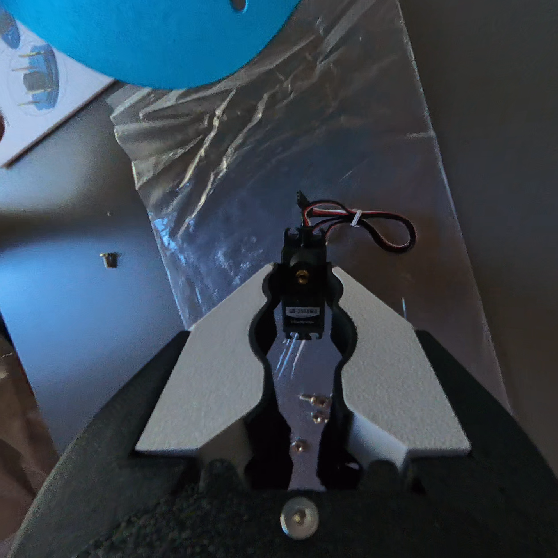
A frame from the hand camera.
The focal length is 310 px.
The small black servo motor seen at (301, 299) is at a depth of 13.7 centimeters.
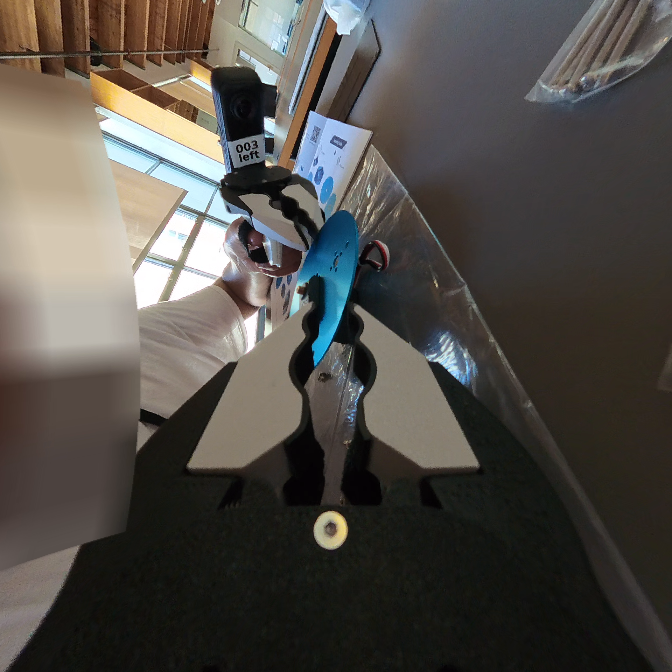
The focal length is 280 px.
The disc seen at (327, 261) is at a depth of 19.0 centimeters.
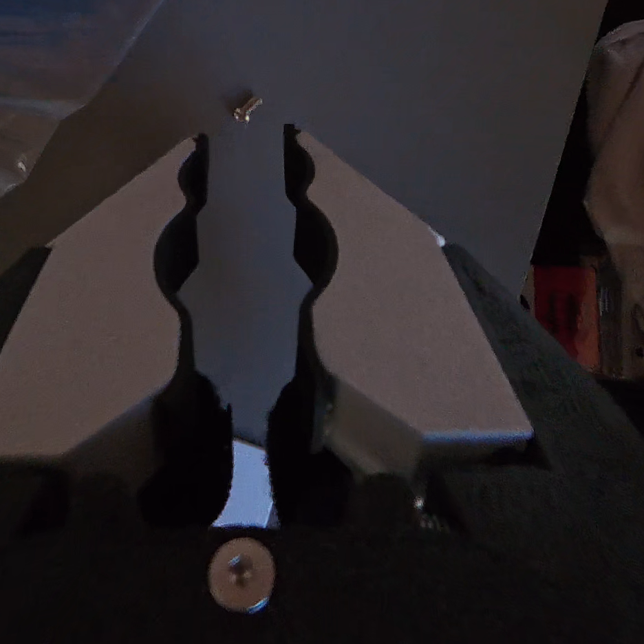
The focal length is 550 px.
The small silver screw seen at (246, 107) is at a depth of 16.6 centimeters.
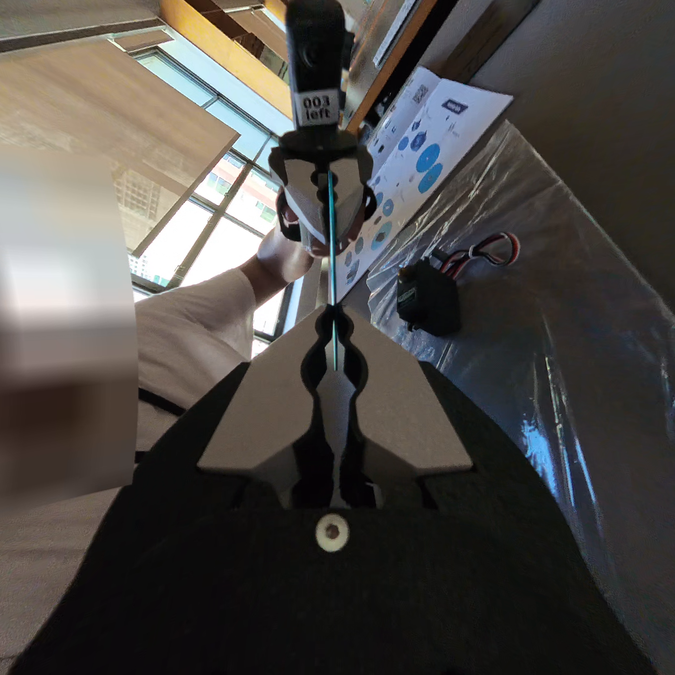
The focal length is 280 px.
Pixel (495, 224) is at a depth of 19.8 centimeters.
